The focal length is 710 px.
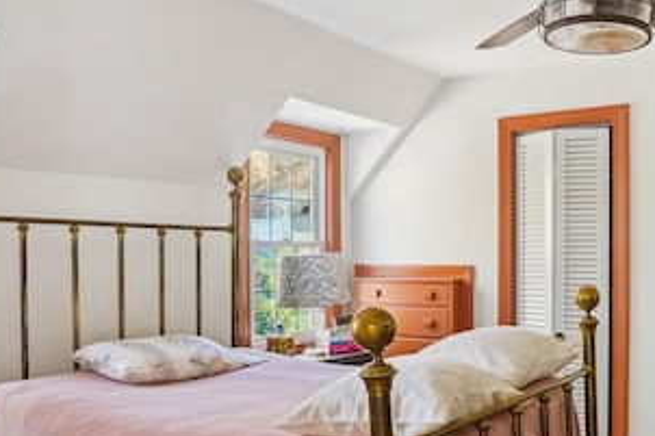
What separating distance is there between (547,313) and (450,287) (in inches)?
24.8

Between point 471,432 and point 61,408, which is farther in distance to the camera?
point 61,408

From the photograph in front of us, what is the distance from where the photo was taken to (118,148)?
360 cm

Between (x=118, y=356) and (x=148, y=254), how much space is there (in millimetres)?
783

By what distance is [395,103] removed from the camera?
448 centimetres

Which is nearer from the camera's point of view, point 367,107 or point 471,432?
point 471,432

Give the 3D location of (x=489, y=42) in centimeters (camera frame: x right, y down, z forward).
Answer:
(59, -63, 257)

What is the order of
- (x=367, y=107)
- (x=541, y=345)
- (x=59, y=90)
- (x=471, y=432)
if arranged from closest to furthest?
(x=471, y=432) < (x=541, y=345) < (x=59, y=90) < (x=367, y=107)

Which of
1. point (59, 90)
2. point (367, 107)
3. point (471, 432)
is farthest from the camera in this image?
point (367, 107)

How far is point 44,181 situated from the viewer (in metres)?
3.44

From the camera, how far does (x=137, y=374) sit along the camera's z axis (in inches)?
118

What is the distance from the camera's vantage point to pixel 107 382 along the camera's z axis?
119 inches

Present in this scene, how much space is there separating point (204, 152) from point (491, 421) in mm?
2362

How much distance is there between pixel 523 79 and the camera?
4254 mm

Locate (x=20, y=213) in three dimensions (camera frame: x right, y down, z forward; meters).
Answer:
(-1.27, 0.00, 3.34)

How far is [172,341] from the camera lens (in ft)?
11.0

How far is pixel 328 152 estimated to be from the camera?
491cm

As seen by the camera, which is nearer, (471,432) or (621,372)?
(471,432)

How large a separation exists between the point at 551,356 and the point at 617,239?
1554mm

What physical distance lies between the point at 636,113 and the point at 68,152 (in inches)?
113

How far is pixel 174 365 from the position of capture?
3.10 meters

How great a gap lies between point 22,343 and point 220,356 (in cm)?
80

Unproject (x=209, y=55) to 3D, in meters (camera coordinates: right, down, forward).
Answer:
(-0.51, -0.74, 3.50)
